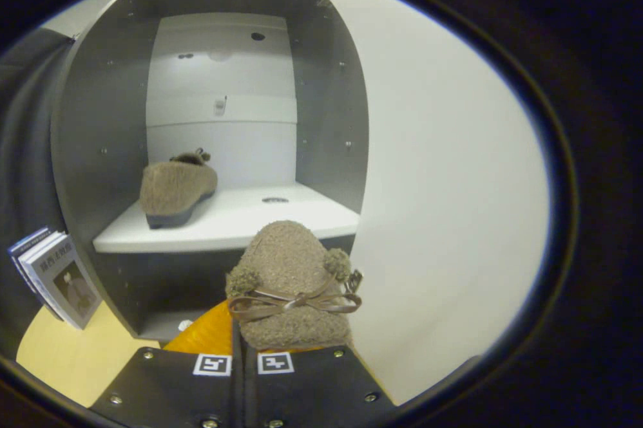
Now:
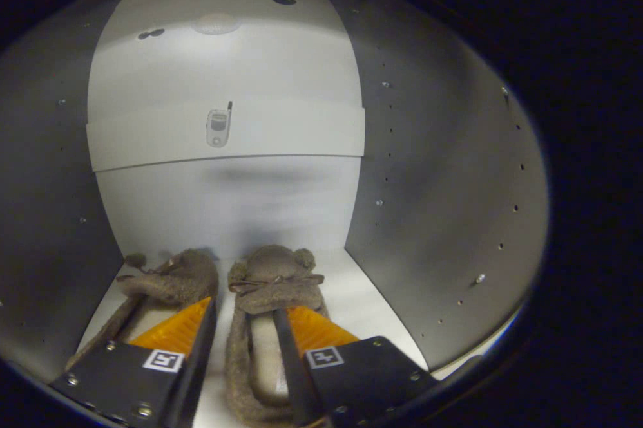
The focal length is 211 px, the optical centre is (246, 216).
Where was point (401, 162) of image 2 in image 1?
[311, 117]
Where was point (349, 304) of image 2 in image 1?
[296, 193]
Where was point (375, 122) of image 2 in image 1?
[301, 103]
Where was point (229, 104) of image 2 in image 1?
[225, 96]
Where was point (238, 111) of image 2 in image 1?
[230, 100]
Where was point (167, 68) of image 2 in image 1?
[195, 77]
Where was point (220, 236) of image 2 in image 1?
[217, 167]
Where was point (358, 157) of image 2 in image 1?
[294, 123]
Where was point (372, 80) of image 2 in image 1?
[299, 81]
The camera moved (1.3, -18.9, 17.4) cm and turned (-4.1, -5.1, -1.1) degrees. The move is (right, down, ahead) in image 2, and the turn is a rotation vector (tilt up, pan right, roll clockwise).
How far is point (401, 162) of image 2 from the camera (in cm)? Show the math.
Same point in image 1: (311, 117)
Lens distortion: too large to triangulate
Estimated depth ~ 16.1 cm
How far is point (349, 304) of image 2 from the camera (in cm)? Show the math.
Same point in image 1: (296, 193)
Lens distortion: too large to triangulate
Estimated depth ~ 19.8 cm
